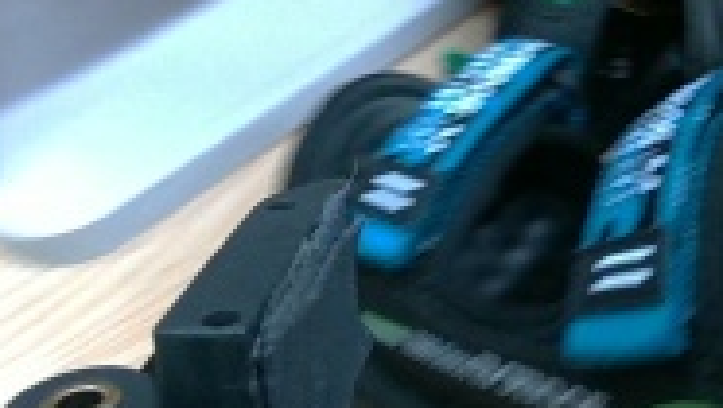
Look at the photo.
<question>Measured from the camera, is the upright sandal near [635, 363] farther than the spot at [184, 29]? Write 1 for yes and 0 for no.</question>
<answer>0</answer>
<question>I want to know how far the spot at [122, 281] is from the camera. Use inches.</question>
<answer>9.2 inches.</answer>
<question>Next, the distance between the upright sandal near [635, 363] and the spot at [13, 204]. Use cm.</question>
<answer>17.7 centimeters.</answer>
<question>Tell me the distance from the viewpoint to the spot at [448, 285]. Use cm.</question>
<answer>15.8 centimeters.</answer>
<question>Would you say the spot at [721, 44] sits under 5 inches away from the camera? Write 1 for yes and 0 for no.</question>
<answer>0</answer>
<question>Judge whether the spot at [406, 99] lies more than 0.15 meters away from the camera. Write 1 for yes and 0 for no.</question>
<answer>1</answer>
